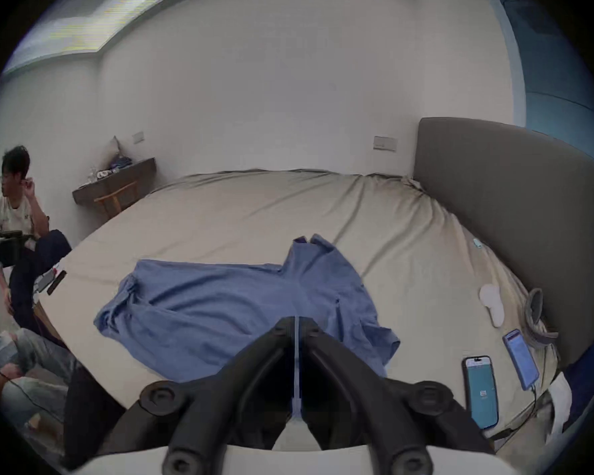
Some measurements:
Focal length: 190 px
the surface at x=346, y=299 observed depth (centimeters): 37.3
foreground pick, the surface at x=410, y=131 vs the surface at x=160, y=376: surface at x=160, y=376
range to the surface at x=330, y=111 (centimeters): 112.7
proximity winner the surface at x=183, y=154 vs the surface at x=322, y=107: surface at x=322, y=107
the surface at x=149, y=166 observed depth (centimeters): 136.6
